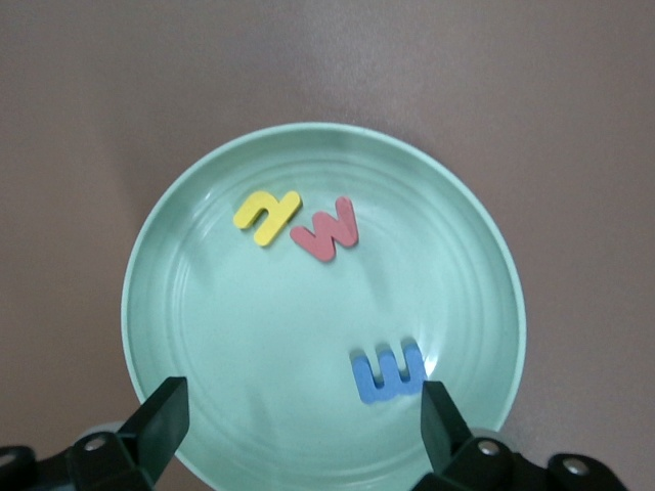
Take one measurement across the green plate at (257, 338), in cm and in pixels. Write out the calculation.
Physical size ≈ 19.7 cm
Edge pixels: (122, 307), (524, 307)
Size in pixels = 524 − 122 = 402 px
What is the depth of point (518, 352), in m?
0.180
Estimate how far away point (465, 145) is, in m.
0.202
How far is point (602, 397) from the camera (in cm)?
20.4
